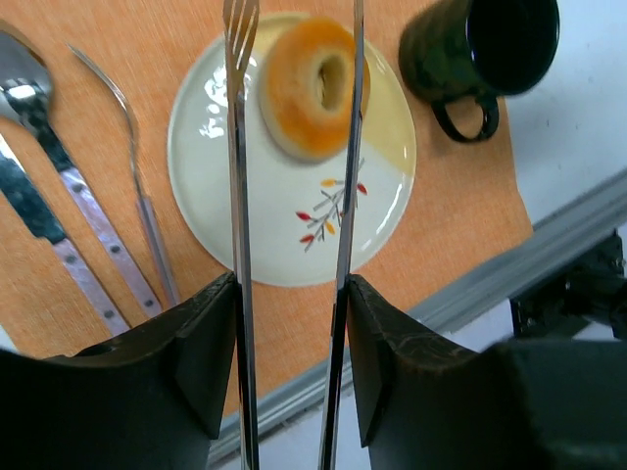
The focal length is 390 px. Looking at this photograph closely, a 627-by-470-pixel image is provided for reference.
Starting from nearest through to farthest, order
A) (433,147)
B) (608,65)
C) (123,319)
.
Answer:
1. (123,319)
2. (433,147)
3. (608,65)

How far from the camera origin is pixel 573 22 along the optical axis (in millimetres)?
415

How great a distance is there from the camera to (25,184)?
0.239m

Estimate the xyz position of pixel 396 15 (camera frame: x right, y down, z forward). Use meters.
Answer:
(0.076, -0.189, 0.322)

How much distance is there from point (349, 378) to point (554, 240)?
1.034 ft

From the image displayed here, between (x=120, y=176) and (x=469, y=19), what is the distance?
0.259 metres

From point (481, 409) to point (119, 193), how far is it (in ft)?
0.886

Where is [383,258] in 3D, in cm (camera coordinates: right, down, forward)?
(7.2, 1.9, 35.9)

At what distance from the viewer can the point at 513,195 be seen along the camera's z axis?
0.398 meters

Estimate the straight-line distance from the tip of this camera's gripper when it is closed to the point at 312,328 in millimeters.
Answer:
200

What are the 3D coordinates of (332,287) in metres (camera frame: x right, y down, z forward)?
(0.024, 0.043, 0.343)

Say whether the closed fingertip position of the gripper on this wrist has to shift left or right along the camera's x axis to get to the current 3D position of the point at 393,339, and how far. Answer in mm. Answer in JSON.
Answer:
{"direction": "right", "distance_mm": 24}

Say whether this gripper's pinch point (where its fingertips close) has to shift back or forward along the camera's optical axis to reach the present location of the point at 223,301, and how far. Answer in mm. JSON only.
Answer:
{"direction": "back", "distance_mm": 27}

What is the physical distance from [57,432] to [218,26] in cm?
28.1

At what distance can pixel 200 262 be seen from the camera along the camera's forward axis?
0.294m

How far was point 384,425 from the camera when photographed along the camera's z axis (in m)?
0.078

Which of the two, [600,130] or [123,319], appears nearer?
[123,319]

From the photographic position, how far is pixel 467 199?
0.387 m

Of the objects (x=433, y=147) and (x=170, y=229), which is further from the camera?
(x=433, y=147)

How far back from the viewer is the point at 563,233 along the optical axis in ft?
1.567

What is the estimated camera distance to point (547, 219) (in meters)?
0.458

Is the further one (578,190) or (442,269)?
(578,190)

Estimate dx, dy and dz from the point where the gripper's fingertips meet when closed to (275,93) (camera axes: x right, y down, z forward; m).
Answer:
(-0.015, -0.114, 0.107)

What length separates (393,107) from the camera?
0.327 m

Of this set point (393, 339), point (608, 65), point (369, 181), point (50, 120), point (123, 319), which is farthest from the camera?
point (608, 65)

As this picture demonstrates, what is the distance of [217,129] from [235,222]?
6.9 centimetres

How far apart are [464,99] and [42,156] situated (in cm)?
30.8
